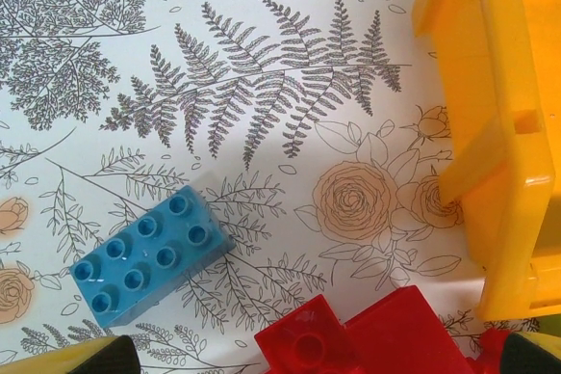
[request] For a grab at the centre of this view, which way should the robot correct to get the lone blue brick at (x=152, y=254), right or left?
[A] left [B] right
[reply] A
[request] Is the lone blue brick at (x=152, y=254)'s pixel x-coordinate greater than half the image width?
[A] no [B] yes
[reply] A
